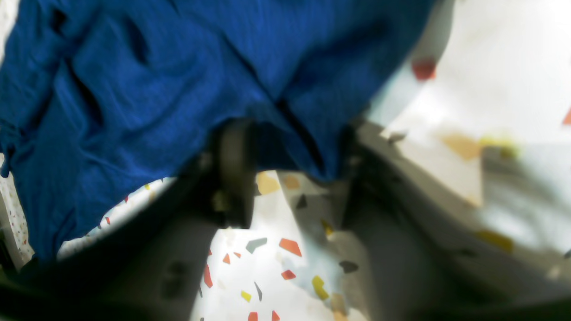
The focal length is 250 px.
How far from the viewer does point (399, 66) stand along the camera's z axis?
3.45 inches

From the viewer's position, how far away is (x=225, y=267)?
0.570ft

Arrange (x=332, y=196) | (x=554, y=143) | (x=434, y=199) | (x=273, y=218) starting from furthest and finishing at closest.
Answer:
(x=273, y=218), (x=332, y=196), (x=434, y=199), (x=554, y=143)

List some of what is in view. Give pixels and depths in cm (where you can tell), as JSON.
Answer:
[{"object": "shirt", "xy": [177, 85]}, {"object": "table", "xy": [270, 271], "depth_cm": 14.9}]

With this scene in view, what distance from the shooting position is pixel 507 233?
3.29 inches

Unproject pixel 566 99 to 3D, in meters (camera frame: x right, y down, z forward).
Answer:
(0.080, -0.017, 0.070)

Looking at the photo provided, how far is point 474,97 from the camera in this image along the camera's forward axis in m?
0.082

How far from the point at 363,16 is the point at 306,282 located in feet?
0.410

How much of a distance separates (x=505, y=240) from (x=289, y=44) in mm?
105

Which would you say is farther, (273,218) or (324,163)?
(273,218)

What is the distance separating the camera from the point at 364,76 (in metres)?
0.089

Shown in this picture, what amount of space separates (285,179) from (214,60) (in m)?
0.069

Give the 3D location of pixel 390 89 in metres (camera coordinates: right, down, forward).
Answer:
(0.038, -0.026, 0.091)

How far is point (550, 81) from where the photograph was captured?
7.1 centimetres

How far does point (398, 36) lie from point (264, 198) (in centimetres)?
9.9

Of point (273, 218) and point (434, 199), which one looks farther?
point (273, 218)

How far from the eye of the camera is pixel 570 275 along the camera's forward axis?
76 mm

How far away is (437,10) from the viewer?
3.24 inches
